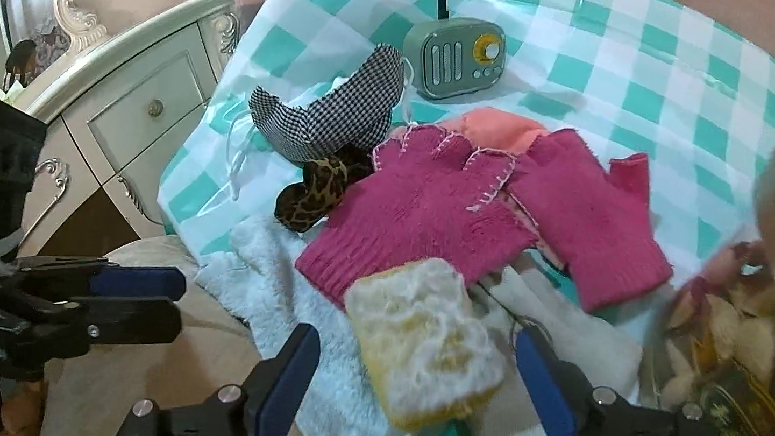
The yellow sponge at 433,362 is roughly 1.8in across.
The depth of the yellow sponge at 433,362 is 4.3in.
